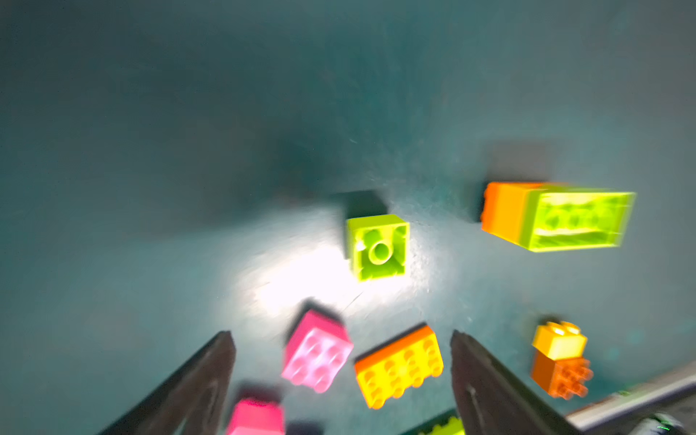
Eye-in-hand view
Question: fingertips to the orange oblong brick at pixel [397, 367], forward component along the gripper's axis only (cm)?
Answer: The orange oblong brick at pixel [397, 367]: 4.7 cm.

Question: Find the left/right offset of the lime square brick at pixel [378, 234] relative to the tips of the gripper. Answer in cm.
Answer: Best guess: 2.0 cm to the right.

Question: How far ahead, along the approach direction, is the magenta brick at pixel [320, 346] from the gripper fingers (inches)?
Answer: I'd say 1.5 in.

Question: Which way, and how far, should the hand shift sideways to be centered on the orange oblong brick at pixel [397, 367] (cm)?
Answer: Roughly 3.9 cm to the right.

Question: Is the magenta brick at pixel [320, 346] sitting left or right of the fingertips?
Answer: It's left for the magenta brick at pixel [320, 346].

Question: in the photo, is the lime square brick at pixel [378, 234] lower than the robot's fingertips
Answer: No.

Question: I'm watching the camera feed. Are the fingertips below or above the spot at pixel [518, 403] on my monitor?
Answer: The fingertips appear above the spot at pixel [518, 403] in the image.

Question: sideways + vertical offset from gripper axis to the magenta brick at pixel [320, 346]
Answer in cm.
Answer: Shift 1.5 cm to the left and 5.1 cm down.

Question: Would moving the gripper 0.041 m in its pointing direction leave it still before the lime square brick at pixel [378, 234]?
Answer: Yes.

